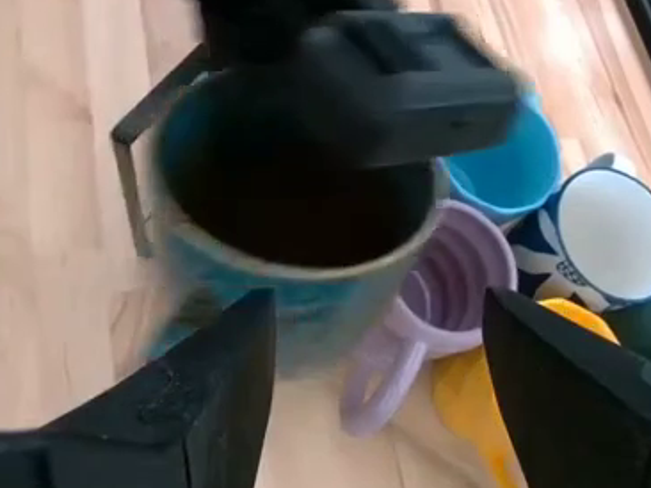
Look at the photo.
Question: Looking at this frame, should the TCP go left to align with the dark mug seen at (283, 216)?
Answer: Yep.

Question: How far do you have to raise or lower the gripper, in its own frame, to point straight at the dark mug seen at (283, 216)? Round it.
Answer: It's 0.03 meters down.

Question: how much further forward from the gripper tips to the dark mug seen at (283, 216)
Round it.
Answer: Around 0.13 meters forward.

